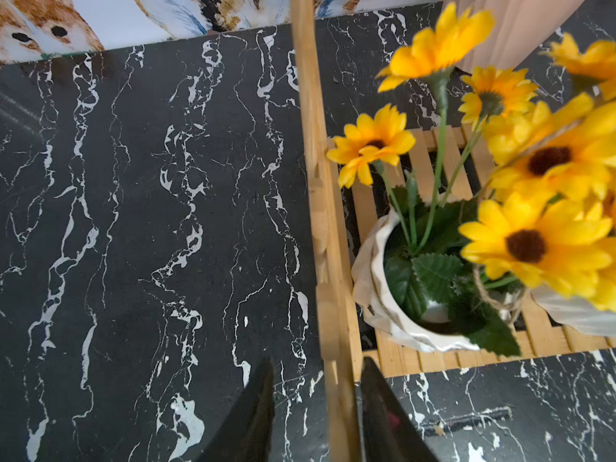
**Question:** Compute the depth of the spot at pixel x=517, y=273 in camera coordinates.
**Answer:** About 77 millimetres from the camera.

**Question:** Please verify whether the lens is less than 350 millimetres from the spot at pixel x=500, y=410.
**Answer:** Yes.

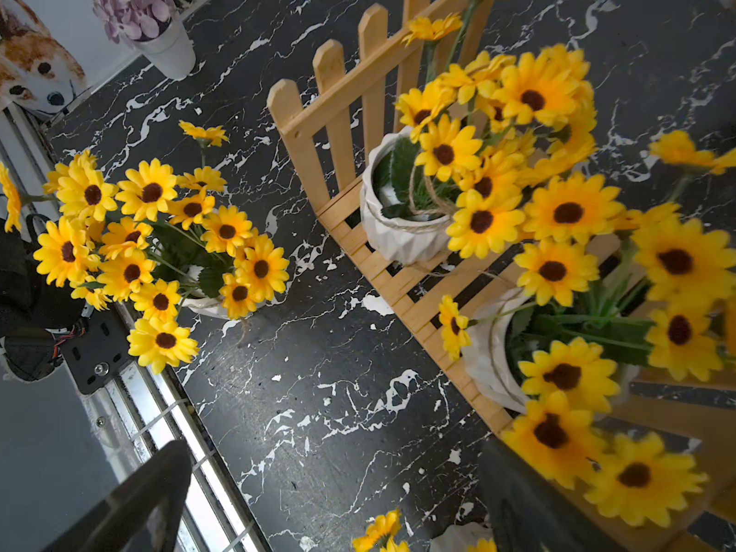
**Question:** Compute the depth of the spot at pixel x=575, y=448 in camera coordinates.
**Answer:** About 138 millimetres from the camera.

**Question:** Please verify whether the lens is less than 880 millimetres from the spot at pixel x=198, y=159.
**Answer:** Yes.

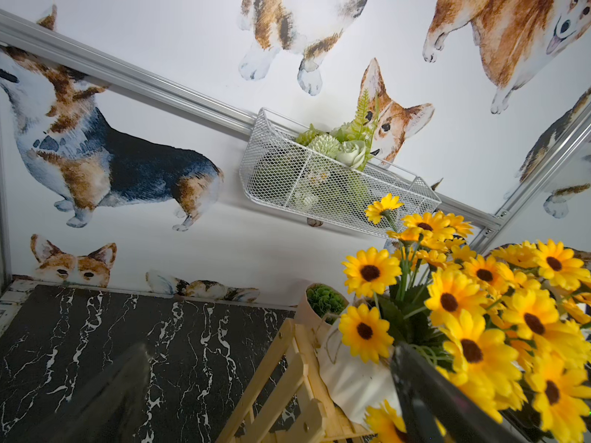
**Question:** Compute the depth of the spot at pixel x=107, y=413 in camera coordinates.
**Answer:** About 67 millimetres from the camera.

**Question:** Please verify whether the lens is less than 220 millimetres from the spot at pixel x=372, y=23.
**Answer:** No.

